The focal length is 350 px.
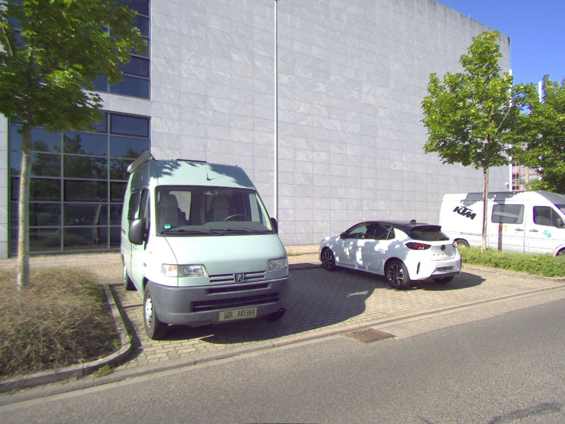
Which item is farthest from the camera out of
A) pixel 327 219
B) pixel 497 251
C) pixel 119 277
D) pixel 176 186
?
pixel 327 219

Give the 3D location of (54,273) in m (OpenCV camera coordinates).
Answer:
(-3.81, 0.98, 5.81)

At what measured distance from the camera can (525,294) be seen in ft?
23.3

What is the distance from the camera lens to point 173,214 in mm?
5945

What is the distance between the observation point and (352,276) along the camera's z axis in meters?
8.75

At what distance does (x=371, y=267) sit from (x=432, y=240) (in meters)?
1.53

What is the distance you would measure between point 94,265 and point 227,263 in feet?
23.7

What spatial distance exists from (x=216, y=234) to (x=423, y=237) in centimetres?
495

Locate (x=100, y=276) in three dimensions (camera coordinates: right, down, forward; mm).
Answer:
(-4015, 1367, 7656)

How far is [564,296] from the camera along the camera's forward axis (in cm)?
665

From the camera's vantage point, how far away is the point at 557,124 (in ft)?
49.7

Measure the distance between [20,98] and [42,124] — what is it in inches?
18.4

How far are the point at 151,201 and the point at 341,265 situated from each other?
22.3ft

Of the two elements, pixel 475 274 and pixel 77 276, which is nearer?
pixel 77 276

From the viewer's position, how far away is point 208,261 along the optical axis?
4.19 meters

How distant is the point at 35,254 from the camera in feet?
39.7

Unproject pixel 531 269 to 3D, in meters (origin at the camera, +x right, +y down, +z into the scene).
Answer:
(6.89, 1.53, 9.57)

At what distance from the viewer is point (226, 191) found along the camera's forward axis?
6.53 metres

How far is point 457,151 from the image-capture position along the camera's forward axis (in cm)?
1177

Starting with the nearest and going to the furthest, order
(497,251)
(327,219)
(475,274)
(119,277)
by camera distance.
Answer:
(119,277), (475,274), (497,251), (327,219)

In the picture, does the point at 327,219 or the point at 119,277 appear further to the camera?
the point at 327,219

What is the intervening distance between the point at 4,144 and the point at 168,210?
386 inches

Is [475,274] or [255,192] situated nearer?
[255,192]
